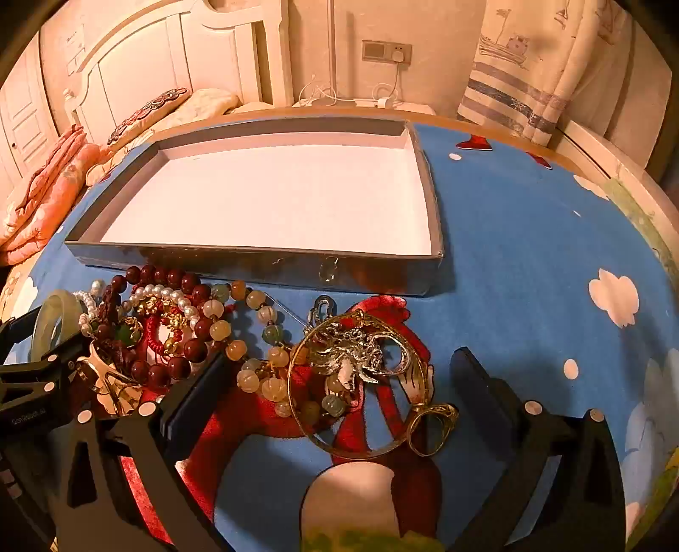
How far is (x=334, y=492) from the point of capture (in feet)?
0.259

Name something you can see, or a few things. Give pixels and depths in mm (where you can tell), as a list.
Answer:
- gold ring (433,424)
- red bead bracelet (169,276)
- jade bangle (51,322)
- ornate metal pendant (356,352): 109 mm
- curtain (522,85)

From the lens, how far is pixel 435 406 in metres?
0.095

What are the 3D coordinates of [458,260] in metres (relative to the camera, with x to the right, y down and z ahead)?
(0.071, -0.013, 0.147)

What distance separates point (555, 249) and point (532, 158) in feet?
0.594

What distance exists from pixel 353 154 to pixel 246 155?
4.11 inches

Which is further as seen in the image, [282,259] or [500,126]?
[500,126]

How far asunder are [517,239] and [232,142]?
0.279 metres

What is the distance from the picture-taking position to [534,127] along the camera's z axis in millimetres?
350

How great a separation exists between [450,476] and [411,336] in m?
0.070

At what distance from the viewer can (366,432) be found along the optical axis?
9.5 centimetres

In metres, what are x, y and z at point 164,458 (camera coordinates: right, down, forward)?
(-0.047, 0.047, 0.045)

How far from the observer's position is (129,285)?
13.9cm

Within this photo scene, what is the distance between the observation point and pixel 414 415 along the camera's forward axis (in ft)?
0.313

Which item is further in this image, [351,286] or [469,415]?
[351,286]

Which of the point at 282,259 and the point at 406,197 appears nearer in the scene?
the point at 282,259

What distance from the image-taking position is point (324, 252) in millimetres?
111

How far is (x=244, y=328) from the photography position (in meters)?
0.122
